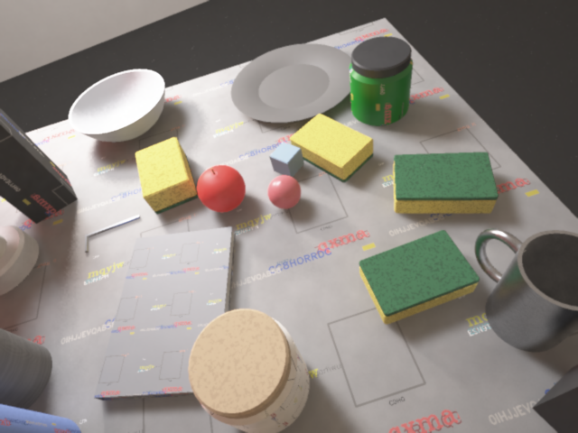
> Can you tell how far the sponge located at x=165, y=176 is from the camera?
approximately 50.1 cm
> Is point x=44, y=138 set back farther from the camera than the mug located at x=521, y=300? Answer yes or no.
yes
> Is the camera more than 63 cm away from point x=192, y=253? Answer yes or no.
no
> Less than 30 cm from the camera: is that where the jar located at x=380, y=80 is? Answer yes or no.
no
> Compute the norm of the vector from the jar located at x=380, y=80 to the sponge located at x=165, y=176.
approximately 31.2 cm
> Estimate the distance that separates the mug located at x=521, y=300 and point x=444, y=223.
approximately 15.1 cm
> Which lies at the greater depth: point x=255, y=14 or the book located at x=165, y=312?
point x=255, y=14
